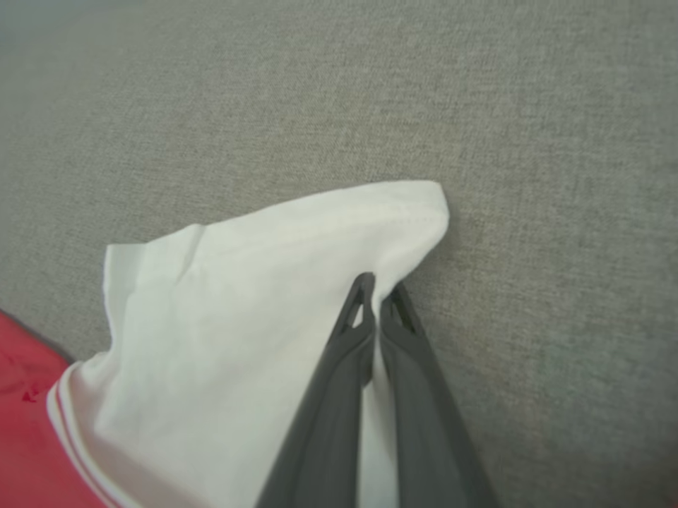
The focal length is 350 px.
Query: Compare the depth of the spot at pixel (91, 136) and the spot at pixel (325, 155). Which is farther?
Result: My answer is the spot at pixel (91, 136).
Query: The spot at pixel (490, 83) and the spot at pixel (27, 149): which of them is farther from the lens?
Result: It's the spot at pixel (27, 149).
Query: Please report the distance between the lens and the spot at pixel (228, 112).
Result: About 14.7 centimetres.
Query: I want to know how far the spot at pixel (458, 99) is from the camera.
Result: The spot at pixel (458, 99) sits about 10.6 centimetres away.
Query: What distance is the spot at pixel (153, 275) from the camera at?
Result: About 13.7 centimetres.
Query: Estimate the true distance between the spot at pixel (458, 99) and the spot at pixel (153, 275).
Result: That's roughly 12.6 centimetres.
Query: Estimate the distance that separates the spot at pixel (490, 83) and the spot at pixel (325, 155).
Result: Approximately 5.7 centimetres.
